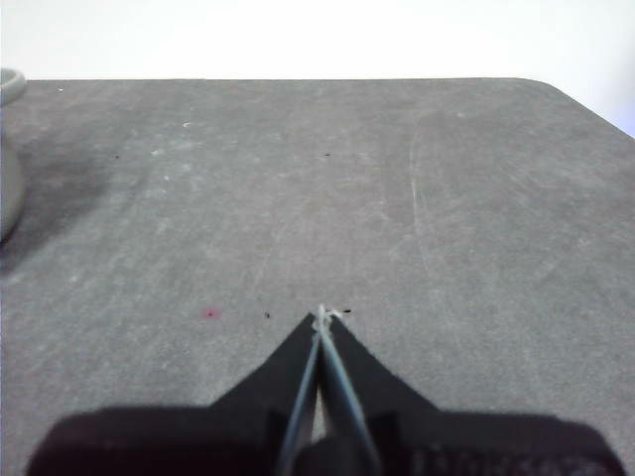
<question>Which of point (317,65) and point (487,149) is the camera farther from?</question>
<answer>It would be point (317,65).</answer>
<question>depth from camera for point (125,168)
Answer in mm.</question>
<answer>It's roughly 452 mm from the lens.</answer>
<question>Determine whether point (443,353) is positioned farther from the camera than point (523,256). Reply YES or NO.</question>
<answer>NO</answer>
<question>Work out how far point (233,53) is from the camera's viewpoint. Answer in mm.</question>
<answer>Roughly 684 mm from the viewpoint.</answer>
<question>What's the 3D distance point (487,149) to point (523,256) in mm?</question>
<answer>I get 198 mm.</answer>
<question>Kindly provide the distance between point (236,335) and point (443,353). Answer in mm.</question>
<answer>Somewhere around 125 mm.</answer>
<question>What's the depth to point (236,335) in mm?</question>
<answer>Roughly 274 mm from the viewpoint.</answer>
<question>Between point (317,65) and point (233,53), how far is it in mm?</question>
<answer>Straight line: 128 mm.</answer>
